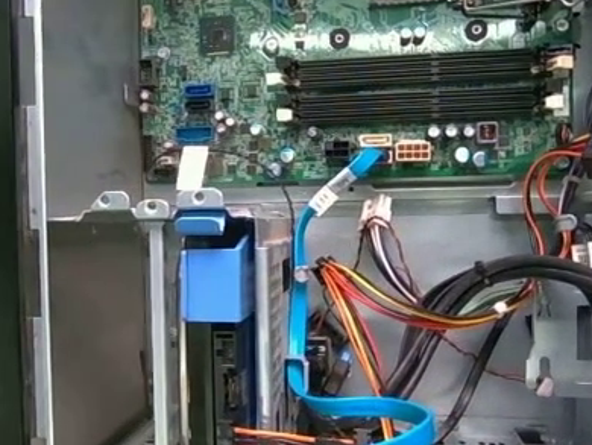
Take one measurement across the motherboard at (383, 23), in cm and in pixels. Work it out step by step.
True size ≈ 24.3 cm
Opposite edges: (141, 23), (574, 23)
Size in pixels = 574 - 141 = 433 px
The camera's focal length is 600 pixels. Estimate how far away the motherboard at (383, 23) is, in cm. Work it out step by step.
Distance from the camera = focal length · true size / size in pixels = 600 · 24.3 / 433 = 33.7 cm
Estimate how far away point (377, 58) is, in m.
0.337
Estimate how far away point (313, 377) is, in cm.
32.8
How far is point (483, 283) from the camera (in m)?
0.296
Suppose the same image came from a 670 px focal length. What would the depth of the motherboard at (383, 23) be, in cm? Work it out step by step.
Distance from the camera = focal length · true size / size in pixels = 670 · 24.3 / 433 = 37.6 cm
